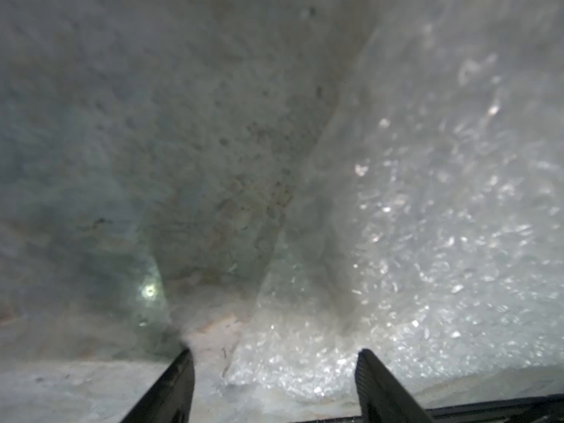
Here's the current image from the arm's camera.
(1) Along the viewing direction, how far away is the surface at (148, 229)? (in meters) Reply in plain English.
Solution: The estimated depth of the surface at (148, 229) from the camera is 0.058 m.
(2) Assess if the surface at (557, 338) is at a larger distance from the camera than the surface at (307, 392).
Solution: Yes
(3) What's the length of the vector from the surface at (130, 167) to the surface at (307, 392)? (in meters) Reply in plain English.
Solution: Taking depth into account, the surface at (130, 167) and the surface at (307, 392) are 0.139 m apart.
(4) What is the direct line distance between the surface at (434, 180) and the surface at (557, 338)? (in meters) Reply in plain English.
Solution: The distance separating the surface at (434, 180) and the surface at (557, 338) is roughly 0.183 m.
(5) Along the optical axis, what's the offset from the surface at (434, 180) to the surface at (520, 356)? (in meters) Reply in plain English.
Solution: The depth of the surface at (520, 356) exceeds that of the surface at (434, 180) by 0.102 m.
